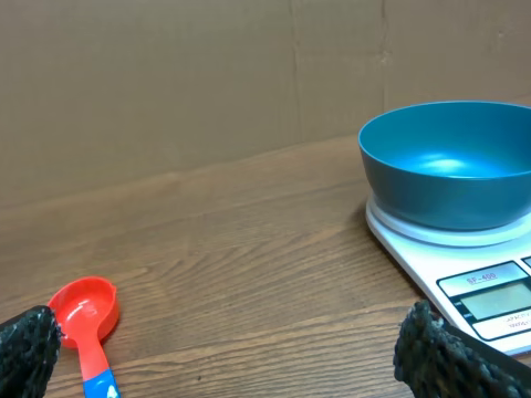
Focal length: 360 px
Prompt: State the lateral offset of the orange-red scoop with respect to the gripper tips. Round it.
Response: left by 14 centimetres

Prompt: Which of the two, the white scale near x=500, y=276 or the blue bowl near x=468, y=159, is closer to the fingers of the gripper?
Response: the white scale

Prompt: How much farther forward along the gripper's pointing direction is the orange-red scoop than the fingertips? Round it.
Response: 19 centimetres

